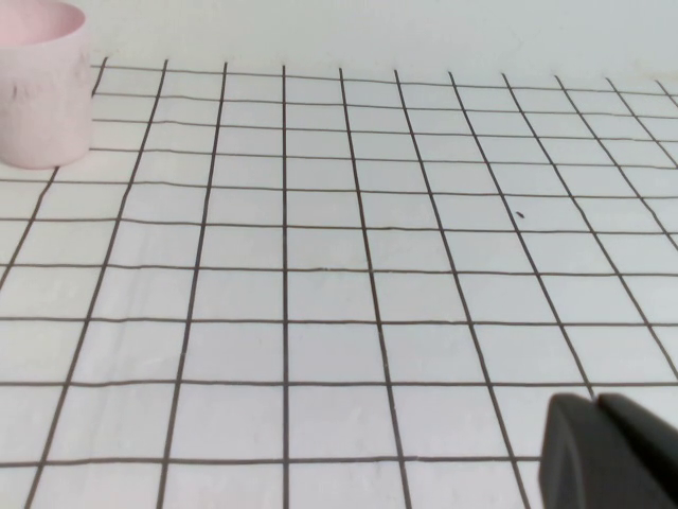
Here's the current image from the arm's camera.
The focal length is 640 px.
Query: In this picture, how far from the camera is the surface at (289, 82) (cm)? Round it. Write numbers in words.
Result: fifty-six centimetres
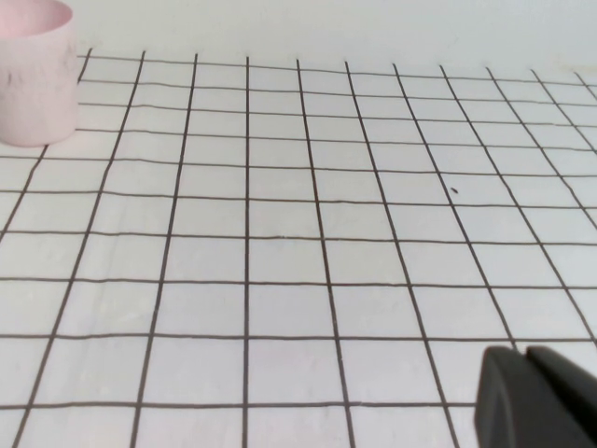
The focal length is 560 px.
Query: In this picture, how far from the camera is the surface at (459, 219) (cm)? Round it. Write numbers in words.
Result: forty-two centimetres
